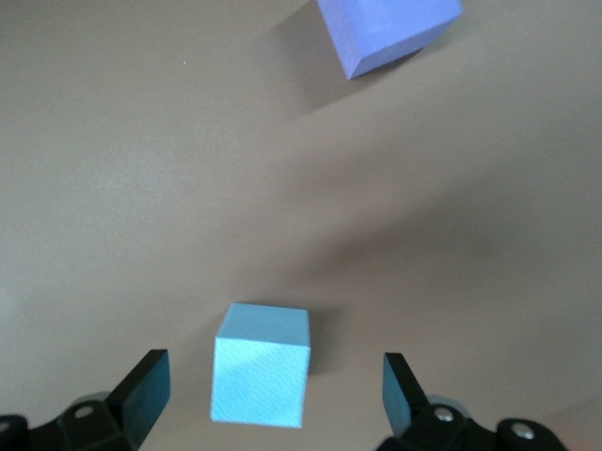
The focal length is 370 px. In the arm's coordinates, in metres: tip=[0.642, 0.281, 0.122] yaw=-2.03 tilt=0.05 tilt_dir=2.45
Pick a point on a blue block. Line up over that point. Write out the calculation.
Blue block: at (261, 342)
Going straight down, the gripper lands at: (289, 277)
Gap right in the picture ≈ -0.016 m
Gap up in the picture ≈ -0.022 m
Picture right, in the arm's axes = (cos(yaw), sin(yaw)) = (cos(-2.03), sin(-2.03)) = (-0.443, -0.896)
Picture up, in the arm's axes = (-sin(yaw), cos(yaw)) = (0.896, -0.443)
Move = gap right × picture right + gap up × picture up = -0.016 × (-0.443, -0.896) + (-0.022) × (0.896, -0.443) = (-0.013, 0.024) m
Target = tip + move = (0.642, 0.281) + (-0.013, 0.024) = (0.629, 0.305) m
Distance to move = √((-0.013)² + 0.024²) = 0.027 m
Already lined up (within 0.02 m)? 0.027 ≥ 0.02, so no
